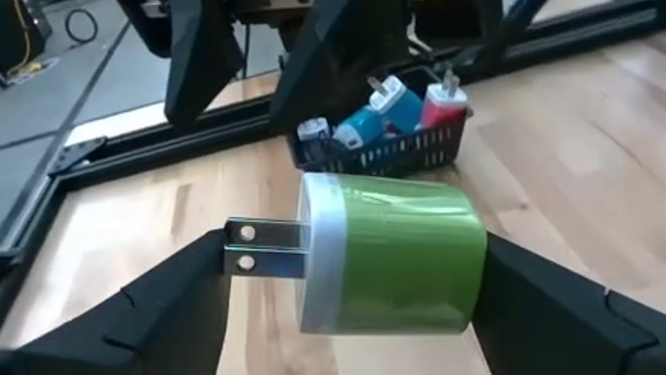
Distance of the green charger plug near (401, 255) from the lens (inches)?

about 3.5 inches

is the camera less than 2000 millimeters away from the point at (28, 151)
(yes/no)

no

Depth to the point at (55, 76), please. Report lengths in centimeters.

about 361.5 centimeters

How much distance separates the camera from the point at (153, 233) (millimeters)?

about 459 millimeters

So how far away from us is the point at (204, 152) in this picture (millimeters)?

about 550 millimeters

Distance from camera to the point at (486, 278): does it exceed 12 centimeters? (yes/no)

no

